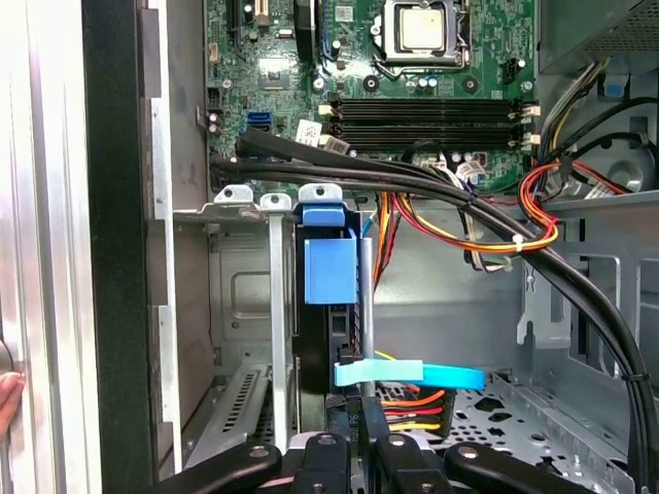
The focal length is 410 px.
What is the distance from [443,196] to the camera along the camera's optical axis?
247 millimetres

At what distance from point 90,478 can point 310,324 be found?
27.6 cm

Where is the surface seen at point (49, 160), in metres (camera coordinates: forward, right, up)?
(0.307, -0.214, 0.070)

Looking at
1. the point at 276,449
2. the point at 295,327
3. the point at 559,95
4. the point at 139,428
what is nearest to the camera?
the point at 276,449

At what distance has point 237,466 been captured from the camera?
99 mm

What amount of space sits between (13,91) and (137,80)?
0.245 m

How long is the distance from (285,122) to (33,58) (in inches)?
7.79

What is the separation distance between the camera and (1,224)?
30.8cm

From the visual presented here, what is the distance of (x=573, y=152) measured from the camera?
0.314 meters

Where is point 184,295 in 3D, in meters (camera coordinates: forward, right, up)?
(0.244, -0.087, -0.026)

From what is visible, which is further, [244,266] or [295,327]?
[244,266]

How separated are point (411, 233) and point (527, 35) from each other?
174mm

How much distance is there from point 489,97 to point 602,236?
13.3cm

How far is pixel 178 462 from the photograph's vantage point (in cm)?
15.3

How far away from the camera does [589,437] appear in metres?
0.228

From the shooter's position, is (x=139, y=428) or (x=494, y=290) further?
(x=494, y=290)

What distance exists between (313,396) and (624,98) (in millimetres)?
337

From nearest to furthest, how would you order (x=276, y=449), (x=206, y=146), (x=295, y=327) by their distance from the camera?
(x=276, y=449) → (x=295, y=327) → (x=206, y=146)

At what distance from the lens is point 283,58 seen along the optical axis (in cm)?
29.6

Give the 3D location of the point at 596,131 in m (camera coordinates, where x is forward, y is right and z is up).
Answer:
(0.319, 0.211, 0.096)

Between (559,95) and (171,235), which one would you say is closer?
(171,235)

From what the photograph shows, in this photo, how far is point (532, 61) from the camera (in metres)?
0.309

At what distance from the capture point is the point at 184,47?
24.4 cm
